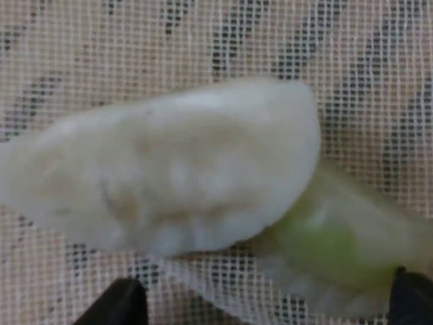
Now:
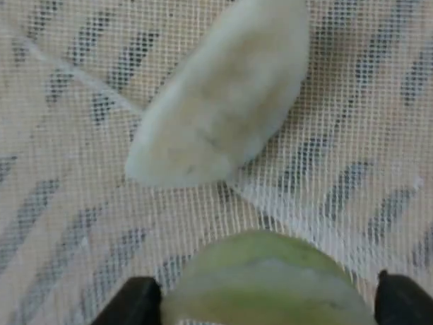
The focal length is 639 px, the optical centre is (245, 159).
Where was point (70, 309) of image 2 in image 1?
out of view
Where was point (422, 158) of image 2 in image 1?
out of view
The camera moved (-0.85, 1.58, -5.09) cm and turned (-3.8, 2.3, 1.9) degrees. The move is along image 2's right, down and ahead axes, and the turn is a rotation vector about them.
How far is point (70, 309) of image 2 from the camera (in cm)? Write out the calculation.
In image 1: out of view, so can't triangulate
Estimated depth ~ 16.5 cm
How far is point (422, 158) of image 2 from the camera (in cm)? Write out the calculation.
In image 1: out of view, so can't triangulate
Estimated depth ~ 16.7 cm
